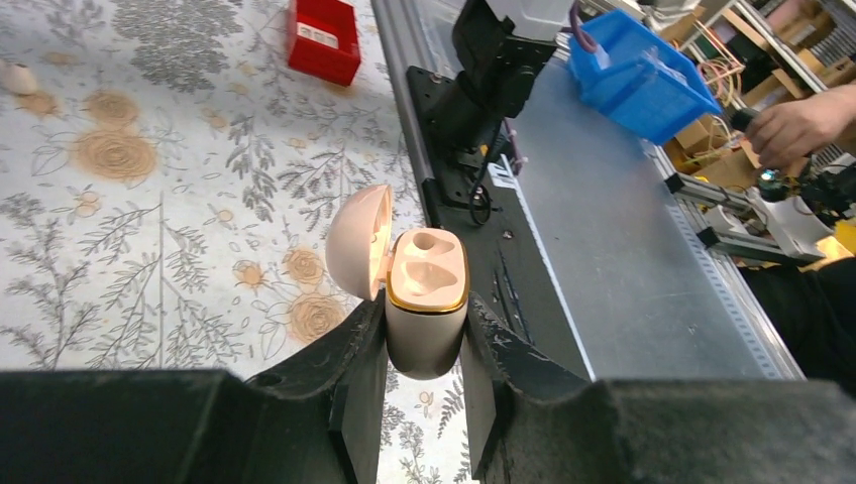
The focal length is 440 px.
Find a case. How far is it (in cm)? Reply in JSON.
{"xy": [423, 272], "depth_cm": 11.9}
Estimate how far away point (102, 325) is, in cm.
23.0
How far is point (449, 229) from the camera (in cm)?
40.4
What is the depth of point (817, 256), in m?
0.837
